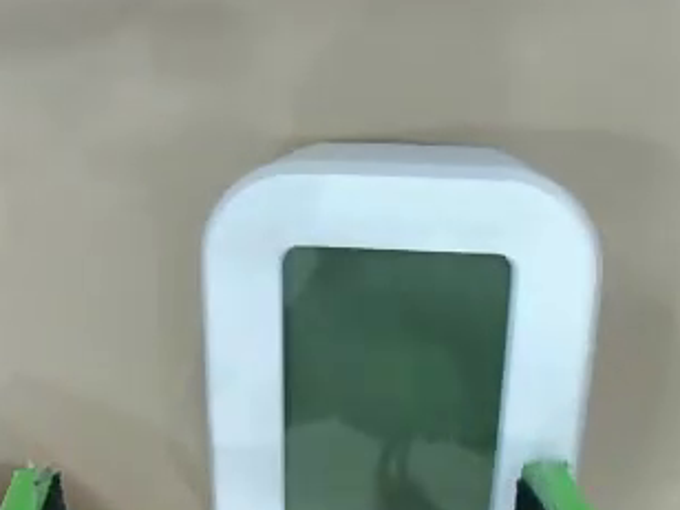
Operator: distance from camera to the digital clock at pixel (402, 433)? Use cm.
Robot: I'd say 14.5cm.
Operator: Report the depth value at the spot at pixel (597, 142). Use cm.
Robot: I'd say 17.5cm.
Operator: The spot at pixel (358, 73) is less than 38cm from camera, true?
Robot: yes
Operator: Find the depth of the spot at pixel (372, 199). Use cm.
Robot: Estimated at 13.5cm.
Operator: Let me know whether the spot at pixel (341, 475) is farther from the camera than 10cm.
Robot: yes
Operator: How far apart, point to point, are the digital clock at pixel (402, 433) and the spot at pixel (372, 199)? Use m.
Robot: Just about 0.044m.
